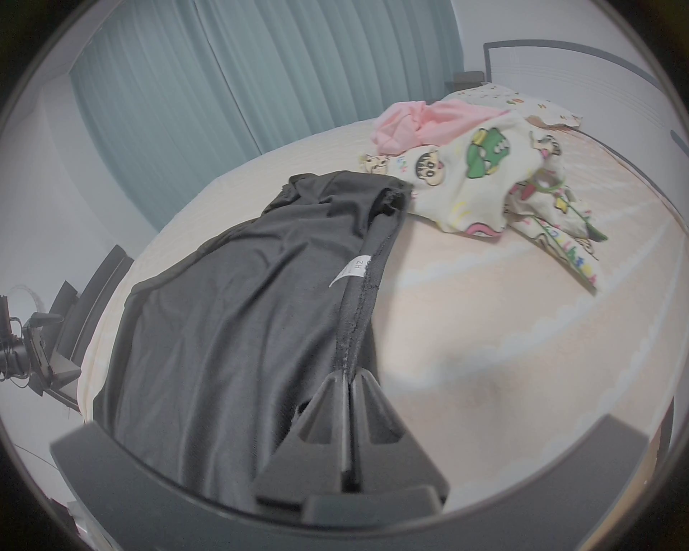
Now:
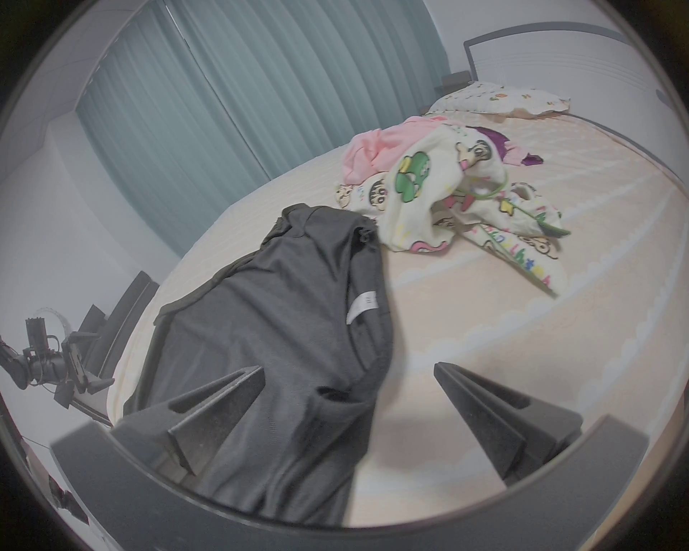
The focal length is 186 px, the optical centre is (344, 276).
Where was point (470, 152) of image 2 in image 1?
[545, 143]
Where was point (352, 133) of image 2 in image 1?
[355, 115]
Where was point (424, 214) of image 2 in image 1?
[502, 194]
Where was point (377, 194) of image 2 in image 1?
[425, 166]
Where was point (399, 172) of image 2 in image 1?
[473, 144]
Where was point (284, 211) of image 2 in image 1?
[291, 179]
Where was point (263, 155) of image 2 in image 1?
[258, 127]
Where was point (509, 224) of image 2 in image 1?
[561, 221]
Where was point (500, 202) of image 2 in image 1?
[555, 199]
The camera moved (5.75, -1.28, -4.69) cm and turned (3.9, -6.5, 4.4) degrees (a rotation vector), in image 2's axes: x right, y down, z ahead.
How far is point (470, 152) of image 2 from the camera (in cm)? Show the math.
Match in image 1: (545, 143)
Lens distortion: too large to triangulate
Estimated depth: about 11.6 cm
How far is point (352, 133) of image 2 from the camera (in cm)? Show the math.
Match in image 1: (355, 115)
Lens distortion: too large to triangulate
Estimated depth: about 122.2 cm
